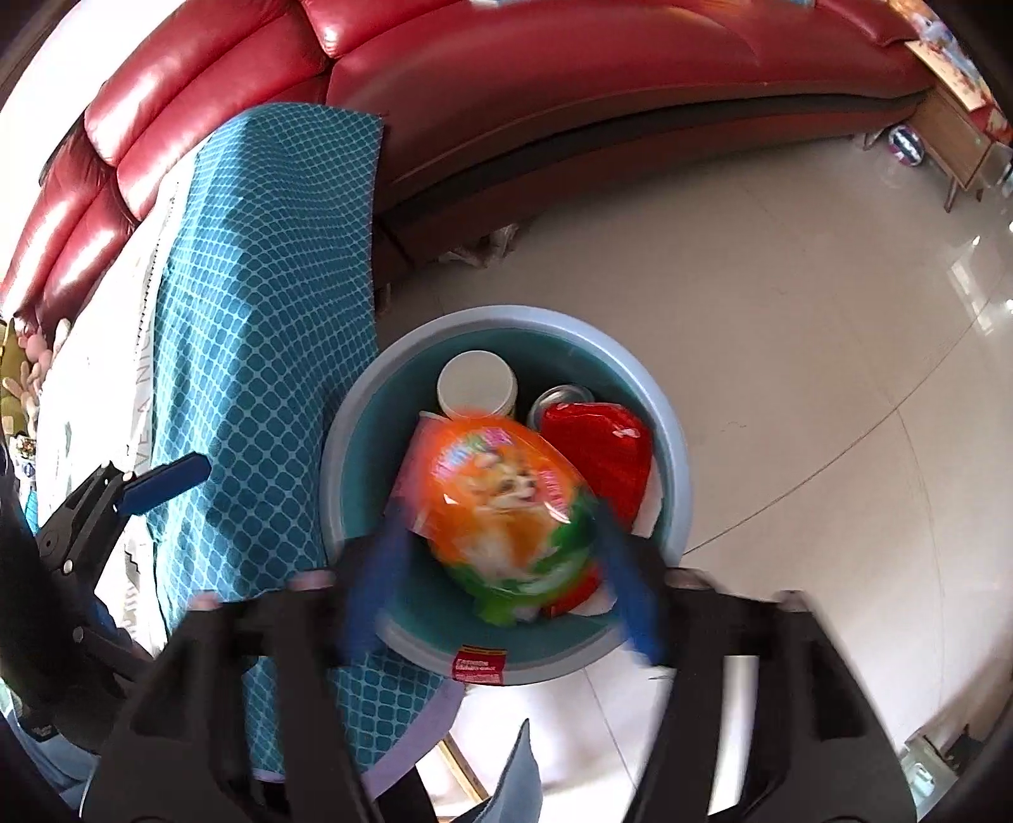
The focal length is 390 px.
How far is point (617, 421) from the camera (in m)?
0.219
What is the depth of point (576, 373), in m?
0.254
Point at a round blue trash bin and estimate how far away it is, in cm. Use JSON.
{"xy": [546, 347], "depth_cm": 24.8}
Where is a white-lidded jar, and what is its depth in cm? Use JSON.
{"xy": [476, 381], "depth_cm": 26.2}
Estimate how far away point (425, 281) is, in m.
0.789
